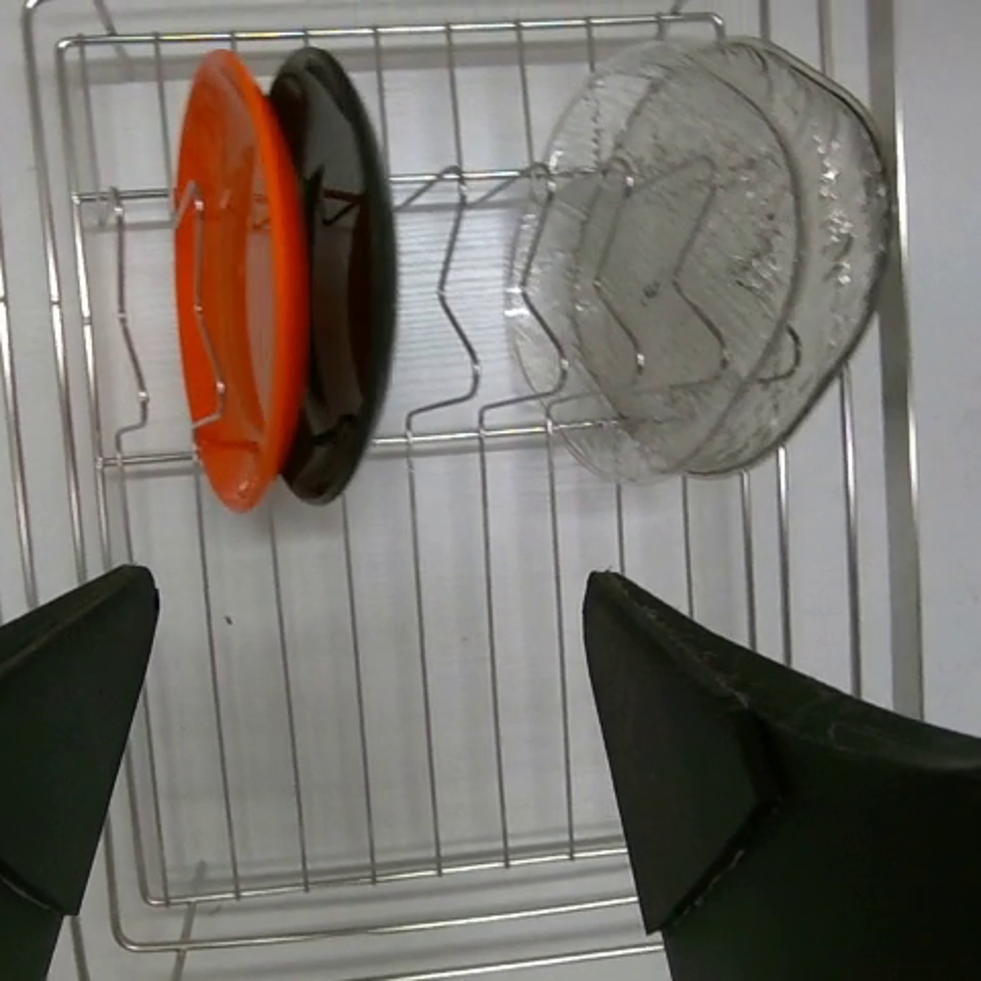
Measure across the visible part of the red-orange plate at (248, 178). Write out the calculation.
True span ≈ 13.7 cm
Edge pixels: (231, 53), (253, 508)
Apparent span = √((253 − 231)² + (508 − 53)²) = 456 px
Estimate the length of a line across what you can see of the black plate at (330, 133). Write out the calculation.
True span ≈ 13.0 cm
Edge pixels: (328, 53), (345, 488)
Apparent span = √((345 − 328)² + (488 − 53)²) = 435 px
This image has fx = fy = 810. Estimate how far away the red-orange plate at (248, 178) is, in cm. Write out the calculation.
Depth = focal length × true span / apparent span = 810 × 13.7 / 456 = 24.3 cm
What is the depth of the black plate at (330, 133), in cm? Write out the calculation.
Depth = focal length × true span / apparent span = 810 × 13.0 / 435 = 24.2 cm
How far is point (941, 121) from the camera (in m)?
0.374
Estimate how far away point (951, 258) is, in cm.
37.8
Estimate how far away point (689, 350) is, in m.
0.299
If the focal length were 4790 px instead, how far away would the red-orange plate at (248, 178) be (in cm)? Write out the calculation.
Depth = focal length × true span / apparent span = 4790 × 13.7 / 456 = 143.9 cm
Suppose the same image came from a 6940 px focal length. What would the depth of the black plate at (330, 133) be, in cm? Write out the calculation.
Depth = focal length × true span / apparent span = 6940 × 13.0 / 435 = 207.4 cm
